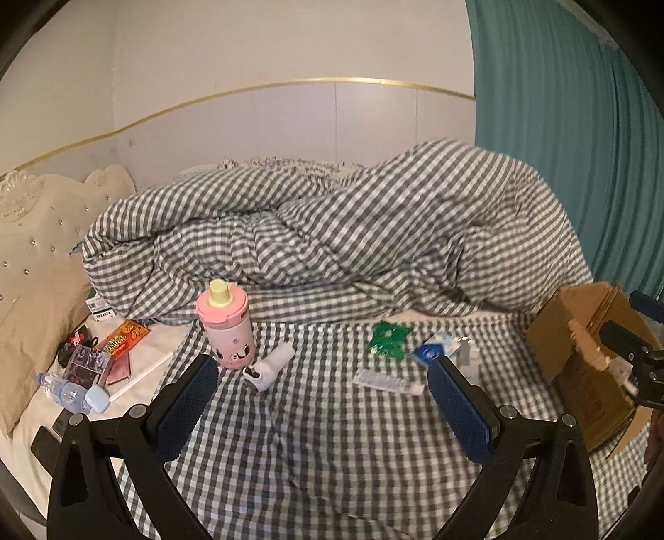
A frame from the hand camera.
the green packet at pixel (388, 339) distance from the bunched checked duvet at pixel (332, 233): 209 mm
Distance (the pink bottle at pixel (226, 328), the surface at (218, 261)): 152 mm
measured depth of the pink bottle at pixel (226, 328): 360 mm
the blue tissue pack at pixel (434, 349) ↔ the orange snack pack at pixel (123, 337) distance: 661 mm
